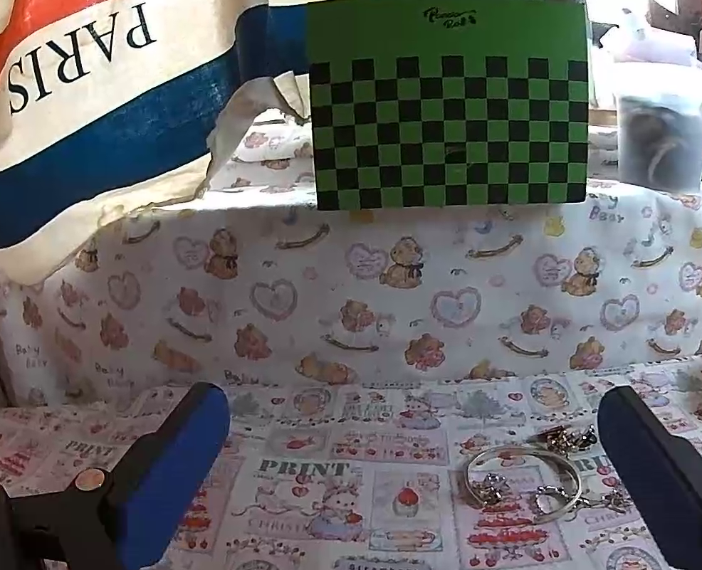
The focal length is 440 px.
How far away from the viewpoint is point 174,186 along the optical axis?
1.040 ft

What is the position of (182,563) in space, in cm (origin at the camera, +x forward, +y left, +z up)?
(17.8, 9.0, -14.0)

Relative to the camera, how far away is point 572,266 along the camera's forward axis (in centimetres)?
28.5

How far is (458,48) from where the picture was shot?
0.222 metres

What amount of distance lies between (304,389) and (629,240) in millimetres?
272

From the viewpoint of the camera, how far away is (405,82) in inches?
9.21

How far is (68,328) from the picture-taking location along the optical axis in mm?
350

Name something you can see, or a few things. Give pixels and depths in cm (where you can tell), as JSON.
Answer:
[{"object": "silver bracelet", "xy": [520, 476]}, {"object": "printed cloth", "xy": [342, 561], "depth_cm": 17.7}]

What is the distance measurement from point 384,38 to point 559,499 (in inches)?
10.99

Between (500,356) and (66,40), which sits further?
(500,356)

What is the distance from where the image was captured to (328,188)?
0.265 m

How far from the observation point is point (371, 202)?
0.872 feet

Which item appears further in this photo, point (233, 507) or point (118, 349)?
point (118, 349)

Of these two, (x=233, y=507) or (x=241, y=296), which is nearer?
(x=233, y=507)

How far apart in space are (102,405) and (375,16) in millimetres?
376

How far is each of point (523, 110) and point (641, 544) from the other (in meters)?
0.252

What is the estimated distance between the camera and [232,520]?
0.205m

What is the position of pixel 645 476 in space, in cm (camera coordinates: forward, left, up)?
(7.1, -6.1, -4.3)
